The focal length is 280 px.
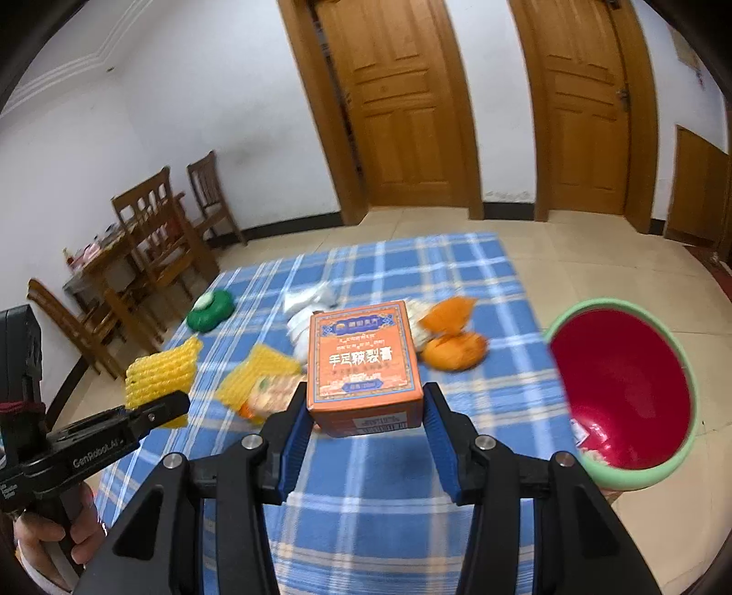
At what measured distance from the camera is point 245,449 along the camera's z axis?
6.8 cm

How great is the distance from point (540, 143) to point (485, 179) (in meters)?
0.441

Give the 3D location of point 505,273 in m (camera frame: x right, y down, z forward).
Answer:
(0.184, -0.059, 0.339)

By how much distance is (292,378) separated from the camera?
247mm

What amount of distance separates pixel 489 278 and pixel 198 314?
0.445 m

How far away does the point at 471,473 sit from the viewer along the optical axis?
6.4 cm

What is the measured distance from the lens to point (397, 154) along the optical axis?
1.775 meters

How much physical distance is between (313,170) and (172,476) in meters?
2.037

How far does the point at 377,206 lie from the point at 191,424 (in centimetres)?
214.5

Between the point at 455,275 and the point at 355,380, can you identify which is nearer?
the point at 355,380

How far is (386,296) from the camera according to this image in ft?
1.190

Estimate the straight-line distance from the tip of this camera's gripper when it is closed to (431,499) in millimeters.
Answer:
114

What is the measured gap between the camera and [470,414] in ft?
0.708

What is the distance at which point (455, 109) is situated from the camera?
1219mm

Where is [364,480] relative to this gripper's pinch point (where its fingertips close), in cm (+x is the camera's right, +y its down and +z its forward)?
(-0.3, 9.1, 6.6)

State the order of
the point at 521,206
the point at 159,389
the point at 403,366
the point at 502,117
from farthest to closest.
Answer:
the point at 521,206 > the point at 502,117 > the point at 159,389 > the point at 403,366

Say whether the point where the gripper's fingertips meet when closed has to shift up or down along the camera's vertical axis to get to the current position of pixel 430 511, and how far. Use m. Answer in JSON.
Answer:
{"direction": "down", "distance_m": 0.103}

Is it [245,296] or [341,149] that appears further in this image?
[341,149]

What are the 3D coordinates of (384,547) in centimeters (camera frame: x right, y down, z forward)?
(1.3, 16.2, 15.0)

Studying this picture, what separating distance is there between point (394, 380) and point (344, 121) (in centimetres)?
226.6

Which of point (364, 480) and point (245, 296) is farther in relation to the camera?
point (245, 296)

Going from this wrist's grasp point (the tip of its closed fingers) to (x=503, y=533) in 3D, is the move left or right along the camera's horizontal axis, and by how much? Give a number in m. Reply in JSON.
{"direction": "right", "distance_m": 0.027}

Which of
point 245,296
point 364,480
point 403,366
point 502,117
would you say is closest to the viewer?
point 403,366

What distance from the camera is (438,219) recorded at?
175.9 cm

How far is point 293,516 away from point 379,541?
73mm

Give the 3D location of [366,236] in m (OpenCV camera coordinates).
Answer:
(-0.001, -0.542, 1.808)

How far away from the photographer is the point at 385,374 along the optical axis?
0.103 meters
